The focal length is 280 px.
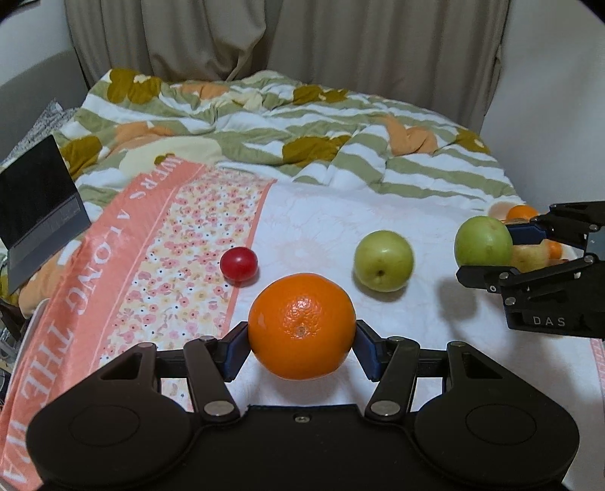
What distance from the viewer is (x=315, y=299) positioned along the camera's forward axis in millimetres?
131

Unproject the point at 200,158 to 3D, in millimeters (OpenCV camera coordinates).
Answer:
(-262, -268, 652)

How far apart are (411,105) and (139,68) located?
135.4 centimetres

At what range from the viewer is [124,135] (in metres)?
0.684

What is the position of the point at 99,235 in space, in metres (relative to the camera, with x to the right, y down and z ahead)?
(-0.226, -0.031, 0.253)

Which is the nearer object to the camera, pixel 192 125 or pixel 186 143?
pixel 186 143

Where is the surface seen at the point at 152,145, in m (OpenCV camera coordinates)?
(-0.411, -0.323, 0.644)

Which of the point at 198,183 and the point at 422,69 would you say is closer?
the point at 198,183

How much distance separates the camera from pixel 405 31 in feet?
2.952

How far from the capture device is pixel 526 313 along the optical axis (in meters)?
0.116

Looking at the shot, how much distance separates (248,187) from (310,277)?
0.745 feet

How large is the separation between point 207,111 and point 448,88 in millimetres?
1178

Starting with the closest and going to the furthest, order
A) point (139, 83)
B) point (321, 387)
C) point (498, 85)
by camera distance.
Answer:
point (321, 387), point (139, 83), point (498, 85)

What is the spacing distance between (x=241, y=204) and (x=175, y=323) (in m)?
0.155

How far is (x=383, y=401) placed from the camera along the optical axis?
6.5 cm

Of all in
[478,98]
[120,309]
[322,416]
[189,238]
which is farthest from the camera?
[478,98]

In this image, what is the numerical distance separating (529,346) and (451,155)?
2.525 feet

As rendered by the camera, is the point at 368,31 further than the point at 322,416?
Yes

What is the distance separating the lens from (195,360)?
0.088 metres

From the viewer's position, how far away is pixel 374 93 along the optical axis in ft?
3.920

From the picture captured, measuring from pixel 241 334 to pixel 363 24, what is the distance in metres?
1.395

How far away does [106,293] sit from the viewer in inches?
8.91

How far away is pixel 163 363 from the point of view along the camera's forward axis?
9.4cm
